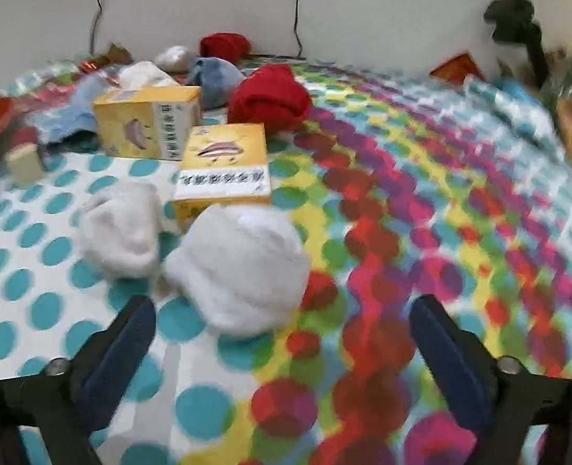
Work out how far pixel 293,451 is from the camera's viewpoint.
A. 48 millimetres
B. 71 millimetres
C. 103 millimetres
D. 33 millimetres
C
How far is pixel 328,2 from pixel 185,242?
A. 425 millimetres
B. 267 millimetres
A
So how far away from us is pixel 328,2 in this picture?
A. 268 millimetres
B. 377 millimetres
B
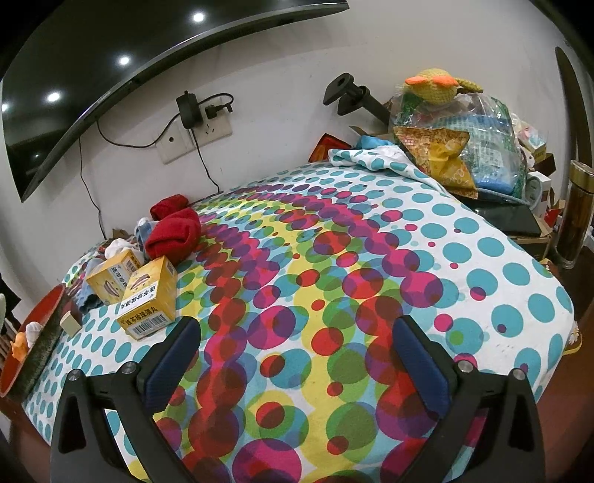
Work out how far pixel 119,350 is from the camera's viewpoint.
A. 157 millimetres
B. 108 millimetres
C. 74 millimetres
A
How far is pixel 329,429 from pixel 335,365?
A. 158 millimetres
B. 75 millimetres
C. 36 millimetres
C
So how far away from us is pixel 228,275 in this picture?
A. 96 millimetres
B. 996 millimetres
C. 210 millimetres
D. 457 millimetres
C
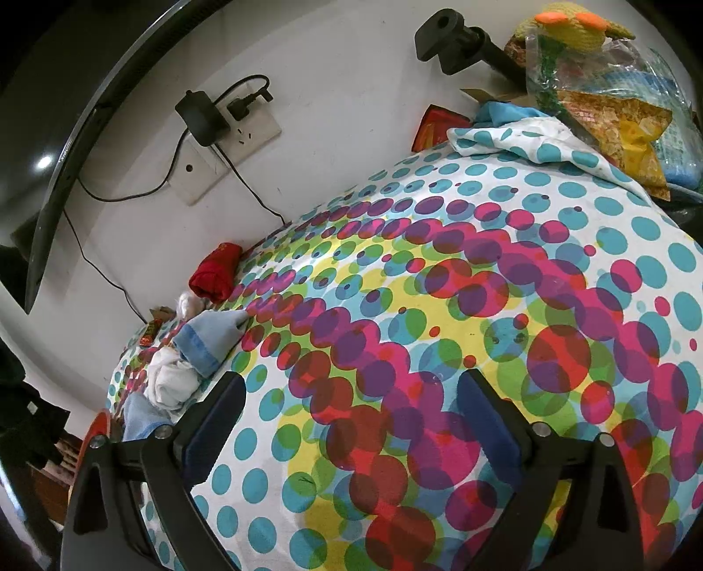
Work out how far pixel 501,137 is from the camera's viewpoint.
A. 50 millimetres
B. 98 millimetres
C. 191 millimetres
C
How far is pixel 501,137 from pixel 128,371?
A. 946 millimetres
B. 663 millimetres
B
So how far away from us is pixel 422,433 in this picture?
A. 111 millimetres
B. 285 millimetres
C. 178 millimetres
A
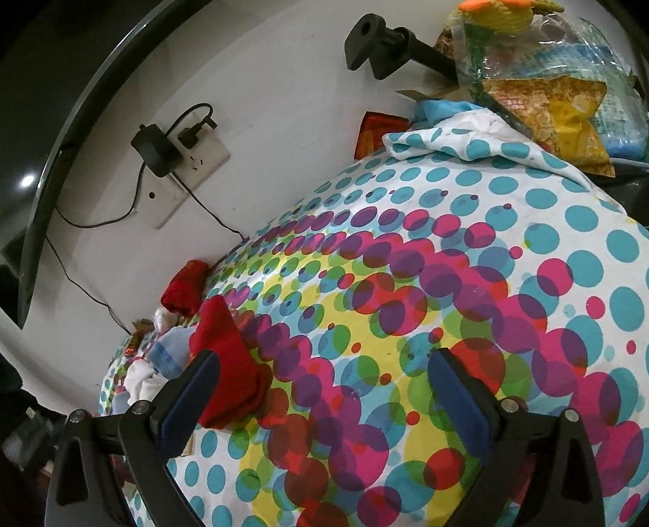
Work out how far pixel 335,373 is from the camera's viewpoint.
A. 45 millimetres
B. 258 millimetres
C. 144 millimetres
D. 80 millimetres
C
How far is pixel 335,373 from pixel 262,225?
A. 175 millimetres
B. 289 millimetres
B
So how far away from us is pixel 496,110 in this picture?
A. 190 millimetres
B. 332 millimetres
A
